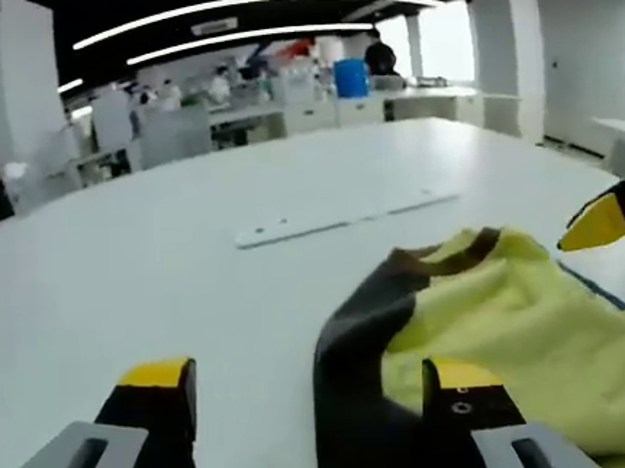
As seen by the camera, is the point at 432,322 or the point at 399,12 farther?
the point at 399,12

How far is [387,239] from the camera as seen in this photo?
0.306 m

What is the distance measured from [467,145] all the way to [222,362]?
26.03 inches

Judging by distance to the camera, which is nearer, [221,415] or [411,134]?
[221,415]

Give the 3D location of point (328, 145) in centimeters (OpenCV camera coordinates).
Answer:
(3.8, -21.1, 71.5)

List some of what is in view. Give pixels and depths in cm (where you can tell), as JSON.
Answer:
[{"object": "garment", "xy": [528, 341]}, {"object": "flat white strip", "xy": [344, 213], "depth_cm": 36.8}, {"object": "white table", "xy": [92, 284], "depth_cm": 28.5}]

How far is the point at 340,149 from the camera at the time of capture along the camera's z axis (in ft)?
2.184

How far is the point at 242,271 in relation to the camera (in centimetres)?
28.6

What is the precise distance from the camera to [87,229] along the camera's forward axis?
445mm

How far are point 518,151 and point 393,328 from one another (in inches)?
24.93

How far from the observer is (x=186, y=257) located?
32.0cm

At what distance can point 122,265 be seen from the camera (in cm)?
31.8

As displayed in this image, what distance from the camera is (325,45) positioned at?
550.6 cm

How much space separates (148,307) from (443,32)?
20.226 feet

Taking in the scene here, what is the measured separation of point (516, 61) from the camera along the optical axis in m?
2.933

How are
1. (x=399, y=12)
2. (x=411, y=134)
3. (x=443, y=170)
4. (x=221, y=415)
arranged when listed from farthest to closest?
(x=399, y=12) > (x=411, y=134) > (x=443, y=170) > (x=221, y=415)

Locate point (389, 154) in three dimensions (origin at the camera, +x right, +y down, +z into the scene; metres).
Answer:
(0.154, -0.159, 0.590)

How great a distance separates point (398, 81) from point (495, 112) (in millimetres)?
1513
